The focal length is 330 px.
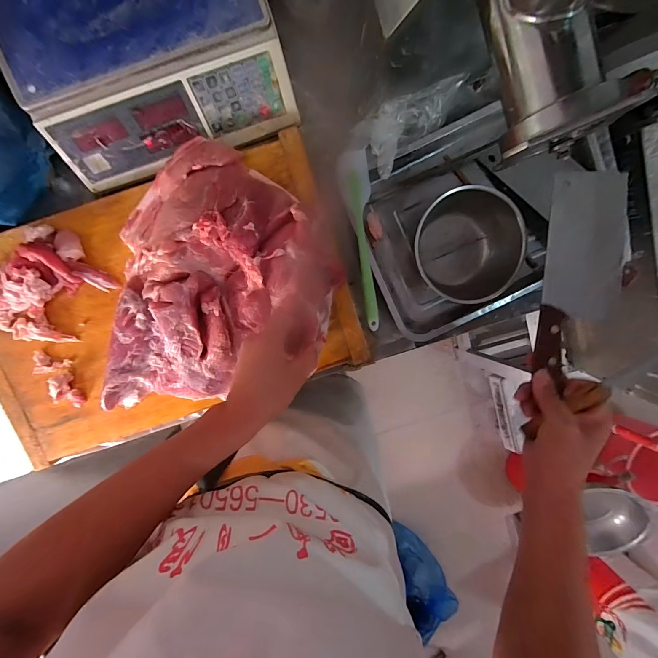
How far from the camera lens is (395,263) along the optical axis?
1.821ft

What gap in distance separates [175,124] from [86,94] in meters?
0.10

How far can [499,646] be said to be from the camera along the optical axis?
366mm

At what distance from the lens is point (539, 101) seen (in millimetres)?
271

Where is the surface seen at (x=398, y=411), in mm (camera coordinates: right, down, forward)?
(343, 410, 1633)

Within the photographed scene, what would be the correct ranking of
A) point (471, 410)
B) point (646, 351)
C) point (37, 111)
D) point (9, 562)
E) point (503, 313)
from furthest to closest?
point (471, 410)
point (646, 351)
point (503, 313)
point (37, 111)
point (9, 562)

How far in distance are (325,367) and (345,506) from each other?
203 mm

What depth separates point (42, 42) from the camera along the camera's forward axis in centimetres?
38.9

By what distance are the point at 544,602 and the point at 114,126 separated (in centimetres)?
77.8

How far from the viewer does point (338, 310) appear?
0.52 meters

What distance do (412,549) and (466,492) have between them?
0.37 meters

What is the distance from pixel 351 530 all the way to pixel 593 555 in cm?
178.9

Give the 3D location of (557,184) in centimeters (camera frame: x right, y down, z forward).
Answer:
(30.5, -19.3, 44.0)

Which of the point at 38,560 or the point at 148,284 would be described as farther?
the point at 148,284

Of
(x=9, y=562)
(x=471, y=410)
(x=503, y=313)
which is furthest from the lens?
(x=471, y=410)

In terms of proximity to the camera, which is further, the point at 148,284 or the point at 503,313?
the point at 503,313

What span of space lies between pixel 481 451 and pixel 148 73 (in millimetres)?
1659

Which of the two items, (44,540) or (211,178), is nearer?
(44,540)

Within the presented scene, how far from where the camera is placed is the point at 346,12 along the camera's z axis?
1.431 ft

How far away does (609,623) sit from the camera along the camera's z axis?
1.38 metres

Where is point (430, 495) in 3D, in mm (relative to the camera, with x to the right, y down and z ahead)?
(499, 821, 1624)

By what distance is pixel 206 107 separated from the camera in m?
0.45

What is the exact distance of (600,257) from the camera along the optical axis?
42.3 centimetres
